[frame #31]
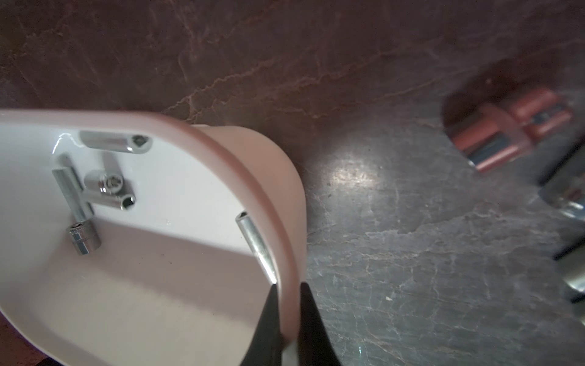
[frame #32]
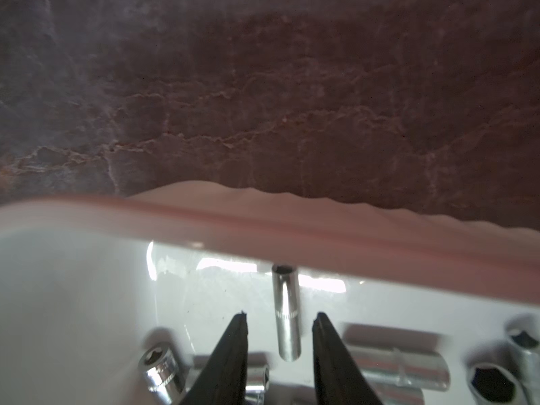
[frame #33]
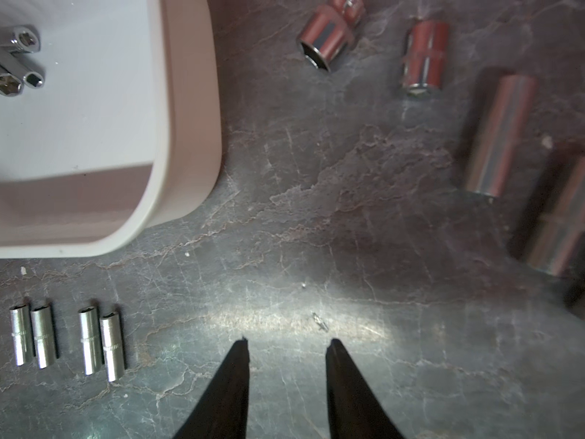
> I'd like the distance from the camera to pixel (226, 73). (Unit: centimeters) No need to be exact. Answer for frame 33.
15cm
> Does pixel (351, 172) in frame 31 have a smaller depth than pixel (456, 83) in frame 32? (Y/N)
N
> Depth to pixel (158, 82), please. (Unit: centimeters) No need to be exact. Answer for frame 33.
9cm
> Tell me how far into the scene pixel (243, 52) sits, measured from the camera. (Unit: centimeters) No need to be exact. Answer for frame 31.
10cm
